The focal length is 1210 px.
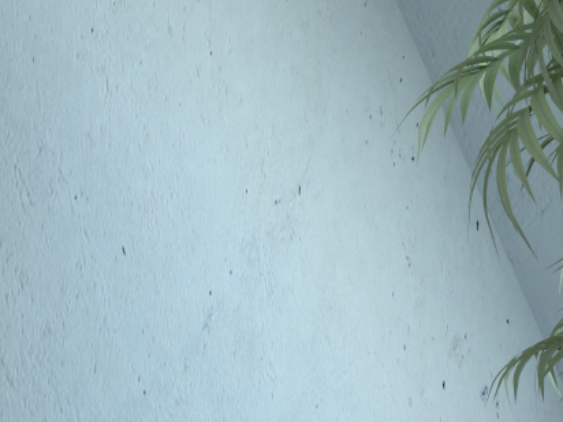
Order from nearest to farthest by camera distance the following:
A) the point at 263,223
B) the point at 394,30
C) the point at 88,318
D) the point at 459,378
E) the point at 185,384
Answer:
the point at 88,318, the point at 185,384, the point at 263,223, the point at 394,30, the point at 459,378

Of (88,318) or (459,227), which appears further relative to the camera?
(459,227)

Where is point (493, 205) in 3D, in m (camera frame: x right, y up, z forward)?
(0.47, 0.01, 2.74)

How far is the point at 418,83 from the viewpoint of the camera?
2.54 meters

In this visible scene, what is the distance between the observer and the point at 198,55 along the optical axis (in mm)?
2004

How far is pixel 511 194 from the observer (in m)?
2.69

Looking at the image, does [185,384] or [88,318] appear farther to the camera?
[185,384]

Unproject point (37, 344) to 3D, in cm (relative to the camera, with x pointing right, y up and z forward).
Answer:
(-35, -19, 172)

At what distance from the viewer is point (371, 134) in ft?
7.88

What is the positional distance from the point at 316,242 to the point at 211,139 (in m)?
0.34

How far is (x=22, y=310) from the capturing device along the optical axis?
5.57ft

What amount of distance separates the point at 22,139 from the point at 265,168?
1.81ft

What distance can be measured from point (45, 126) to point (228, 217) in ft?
1.40

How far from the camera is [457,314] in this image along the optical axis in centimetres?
264

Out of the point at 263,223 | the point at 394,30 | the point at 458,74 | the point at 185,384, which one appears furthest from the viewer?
the point at 394,30

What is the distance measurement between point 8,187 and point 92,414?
37 cm

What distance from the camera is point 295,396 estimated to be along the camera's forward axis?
219 centimetres

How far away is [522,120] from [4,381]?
852mm

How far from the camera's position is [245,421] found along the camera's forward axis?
2.08 metres

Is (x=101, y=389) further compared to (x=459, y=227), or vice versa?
(x=459, y=227)

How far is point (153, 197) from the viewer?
6.27 feet

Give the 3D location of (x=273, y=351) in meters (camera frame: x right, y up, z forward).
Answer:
(-0.01, -0.25, 2.14)

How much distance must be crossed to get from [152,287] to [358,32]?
754 millimetres
